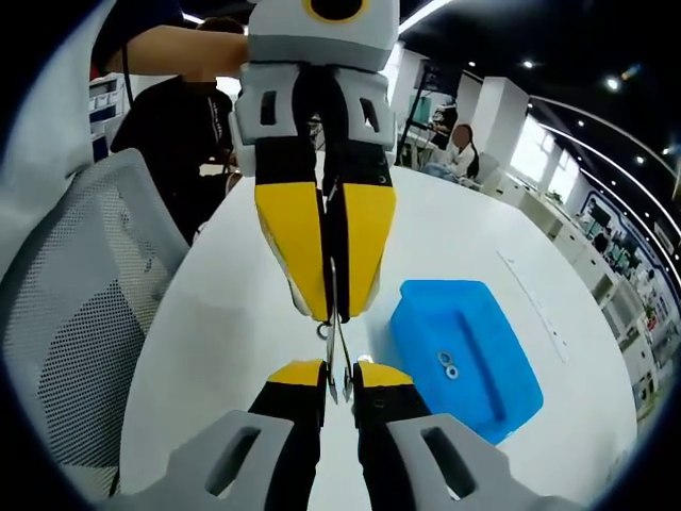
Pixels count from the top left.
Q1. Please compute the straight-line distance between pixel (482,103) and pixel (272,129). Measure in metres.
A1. 4.749m

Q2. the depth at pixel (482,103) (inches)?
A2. 110.6in

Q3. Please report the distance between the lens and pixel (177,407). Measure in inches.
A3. 4.5in

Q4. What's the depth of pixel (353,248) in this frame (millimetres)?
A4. 75mm

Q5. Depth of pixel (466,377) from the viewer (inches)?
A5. 7.4in

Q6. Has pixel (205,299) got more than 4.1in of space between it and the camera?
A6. Yes

